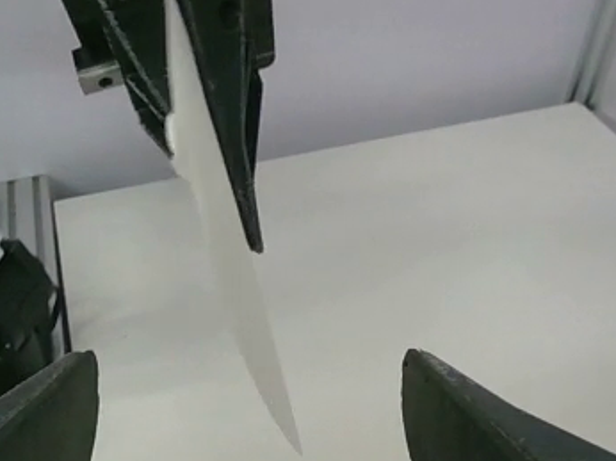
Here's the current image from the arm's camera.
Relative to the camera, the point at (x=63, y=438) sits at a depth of 12 cm.
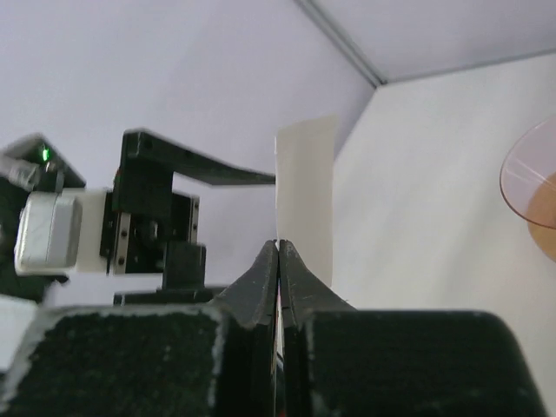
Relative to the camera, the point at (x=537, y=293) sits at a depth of 41 cm.
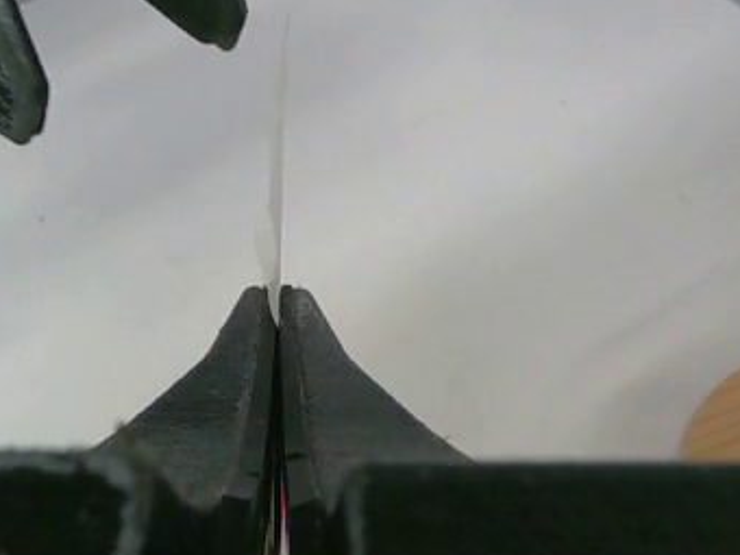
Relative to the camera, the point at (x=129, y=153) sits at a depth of 58 cm.
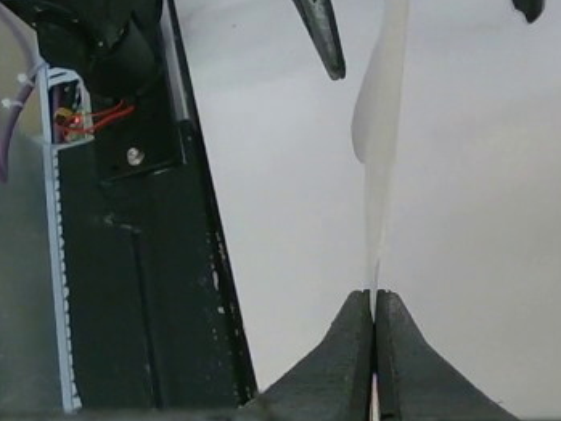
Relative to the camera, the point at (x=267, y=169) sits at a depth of 53 cm.
